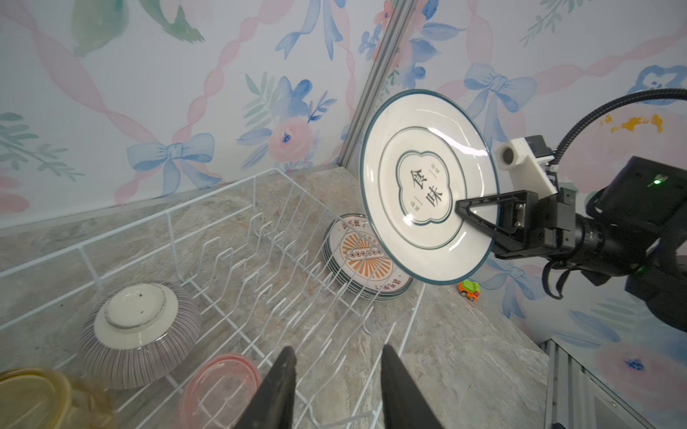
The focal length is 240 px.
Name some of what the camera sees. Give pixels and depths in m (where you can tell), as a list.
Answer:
- ribbed purplish bowl [139, 334]: 0.238 m
- pink tumbler [219, 389]: 0.203 m
- yellow tumbler [37, 397]

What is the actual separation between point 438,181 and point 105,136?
0.482 m

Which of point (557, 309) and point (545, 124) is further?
point (557, 309)

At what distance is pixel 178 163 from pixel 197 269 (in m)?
0.212

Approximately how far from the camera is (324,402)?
324mm

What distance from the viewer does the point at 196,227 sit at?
0.438 meters

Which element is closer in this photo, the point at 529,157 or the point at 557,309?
the point at 529,157

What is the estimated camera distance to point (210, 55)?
394mm

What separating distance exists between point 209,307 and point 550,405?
628 mm

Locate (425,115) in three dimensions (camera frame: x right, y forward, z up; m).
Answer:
(0.102, 0.280, 0.114)

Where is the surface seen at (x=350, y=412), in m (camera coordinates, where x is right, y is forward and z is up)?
(0.018, 0.327, -0.244)

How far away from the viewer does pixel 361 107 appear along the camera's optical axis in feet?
2.396

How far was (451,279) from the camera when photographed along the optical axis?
254mm

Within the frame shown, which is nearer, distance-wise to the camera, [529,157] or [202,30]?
[529,157]

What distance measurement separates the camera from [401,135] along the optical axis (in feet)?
0.874

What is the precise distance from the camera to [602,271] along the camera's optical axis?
0.277 meters

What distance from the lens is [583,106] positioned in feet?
1.466

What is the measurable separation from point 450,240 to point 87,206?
56.1 cm
